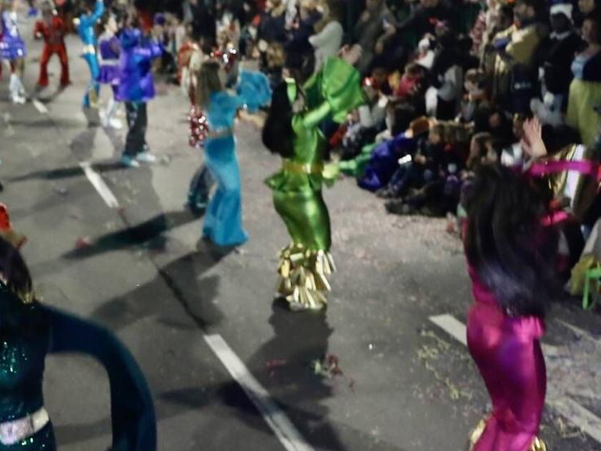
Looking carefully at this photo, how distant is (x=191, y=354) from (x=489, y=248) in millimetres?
3176

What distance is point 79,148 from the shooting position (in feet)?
49.1

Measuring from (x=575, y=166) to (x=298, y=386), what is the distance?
235 cm

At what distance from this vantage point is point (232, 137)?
32.3 ft

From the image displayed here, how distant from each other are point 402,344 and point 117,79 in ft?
24.9

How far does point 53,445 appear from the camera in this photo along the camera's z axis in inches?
161

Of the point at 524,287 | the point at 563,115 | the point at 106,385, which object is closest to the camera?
the point at 524,287

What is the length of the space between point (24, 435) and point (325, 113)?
177 inches

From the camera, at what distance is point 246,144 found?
48.7ft

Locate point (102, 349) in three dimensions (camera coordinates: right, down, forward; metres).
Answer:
(-0.80, 0.50, 4.10)

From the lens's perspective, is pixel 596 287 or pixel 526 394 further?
pixel 596 287

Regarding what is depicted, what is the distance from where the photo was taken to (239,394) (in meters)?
7.00

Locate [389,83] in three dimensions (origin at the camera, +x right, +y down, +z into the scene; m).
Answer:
(1.11, -1.83, 13.62)

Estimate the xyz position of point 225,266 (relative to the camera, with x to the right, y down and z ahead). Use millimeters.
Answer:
(-713, 386, 9646)

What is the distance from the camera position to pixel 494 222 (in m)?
5.11

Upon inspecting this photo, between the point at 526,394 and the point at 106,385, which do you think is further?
the point at 106,385

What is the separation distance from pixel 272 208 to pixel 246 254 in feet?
5.80

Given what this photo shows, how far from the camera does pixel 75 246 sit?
10.3 meters

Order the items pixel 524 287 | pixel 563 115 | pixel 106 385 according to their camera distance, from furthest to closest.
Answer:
pixel 563 115, pixel 106 385, pixel 524 287

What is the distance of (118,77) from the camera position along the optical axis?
45.9ft

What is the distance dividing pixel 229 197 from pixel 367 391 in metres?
3.48

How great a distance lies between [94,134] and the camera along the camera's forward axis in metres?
16.0
